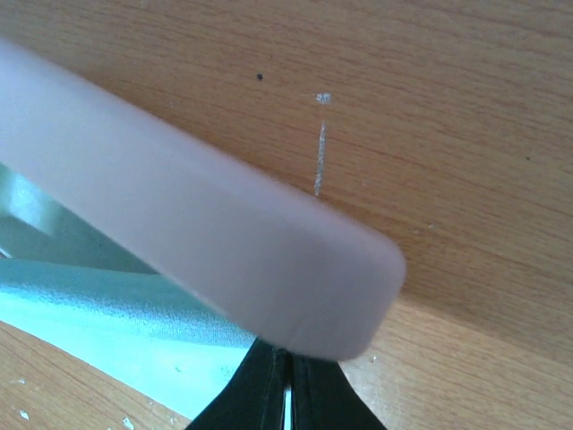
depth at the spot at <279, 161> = 12 centimeters
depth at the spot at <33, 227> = 16 centimeters
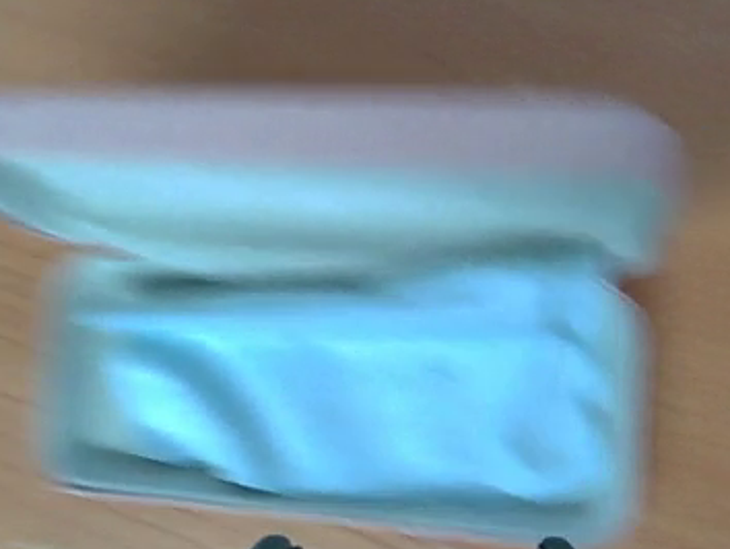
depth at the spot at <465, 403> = 21 centimeters
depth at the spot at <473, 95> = 23 centimeters
